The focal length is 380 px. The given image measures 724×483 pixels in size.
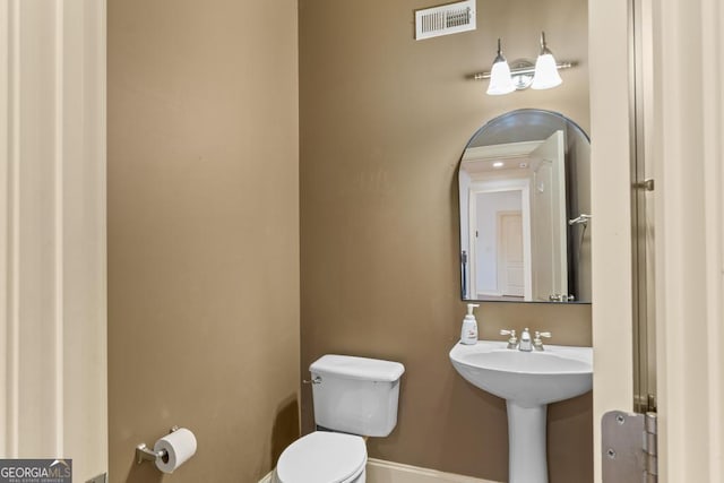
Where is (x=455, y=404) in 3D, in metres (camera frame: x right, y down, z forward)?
(0.45, 0.79, 1.86)

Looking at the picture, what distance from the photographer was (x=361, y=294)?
79.8 inches

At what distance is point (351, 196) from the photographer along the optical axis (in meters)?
2.05

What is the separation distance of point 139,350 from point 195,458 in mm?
508

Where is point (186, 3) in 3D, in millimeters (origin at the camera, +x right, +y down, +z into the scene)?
(-642, -867, 1399)

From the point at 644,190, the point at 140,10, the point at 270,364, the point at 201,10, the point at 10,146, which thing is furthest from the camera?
the point at 270,364

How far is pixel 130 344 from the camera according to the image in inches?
46.6

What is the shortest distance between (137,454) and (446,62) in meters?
2.03

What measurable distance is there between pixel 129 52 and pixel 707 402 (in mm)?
1528

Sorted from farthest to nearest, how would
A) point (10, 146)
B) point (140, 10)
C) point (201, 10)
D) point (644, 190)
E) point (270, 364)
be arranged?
point (270, 364) → point (201, 10) → point (140, 10) → point (10, 146) → point (644, 190)

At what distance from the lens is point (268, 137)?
189 centimetres

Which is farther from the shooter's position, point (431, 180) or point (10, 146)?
point (431, 180)

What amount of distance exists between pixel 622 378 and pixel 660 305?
10cm

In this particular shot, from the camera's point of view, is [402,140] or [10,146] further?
[402,140]

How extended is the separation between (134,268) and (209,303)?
1.16ft

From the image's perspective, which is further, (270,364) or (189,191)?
(270,364)

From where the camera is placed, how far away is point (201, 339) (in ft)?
4.79

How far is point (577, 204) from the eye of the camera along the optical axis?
67.0 inches

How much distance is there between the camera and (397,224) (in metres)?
1.97

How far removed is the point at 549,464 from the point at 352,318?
1116mm

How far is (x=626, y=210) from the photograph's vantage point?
0.43 meters

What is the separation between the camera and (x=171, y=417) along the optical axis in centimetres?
132

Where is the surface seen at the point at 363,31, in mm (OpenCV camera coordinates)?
(9, -1122, 2043)
